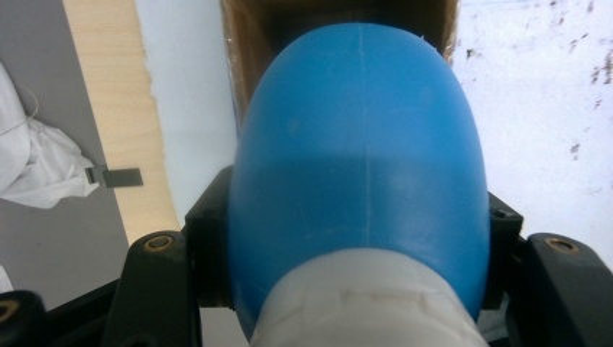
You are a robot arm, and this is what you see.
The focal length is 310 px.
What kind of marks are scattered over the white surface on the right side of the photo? Dark specks and scuffs
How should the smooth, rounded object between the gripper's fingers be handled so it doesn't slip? Keep a firm, even grip on both sides and move it slowly.
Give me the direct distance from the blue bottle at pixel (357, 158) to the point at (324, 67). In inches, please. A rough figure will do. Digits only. 1
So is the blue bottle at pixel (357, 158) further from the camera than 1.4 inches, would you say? yes
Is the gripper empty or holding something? Holding something
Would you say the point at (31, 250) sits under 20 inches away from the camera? no
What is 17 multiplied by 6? 102
